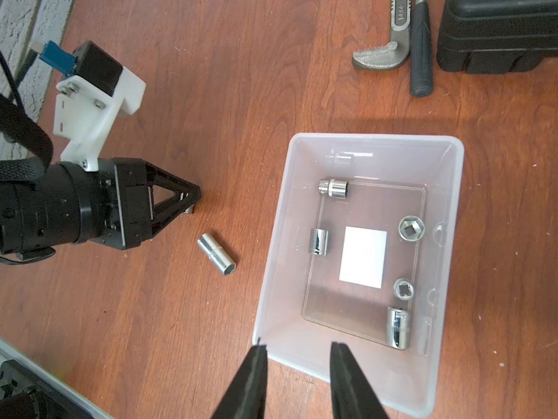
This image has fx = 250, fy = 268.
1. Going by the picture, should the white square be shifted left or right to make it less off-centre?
left
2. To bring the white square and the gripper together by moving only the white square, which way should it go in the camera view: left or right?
left
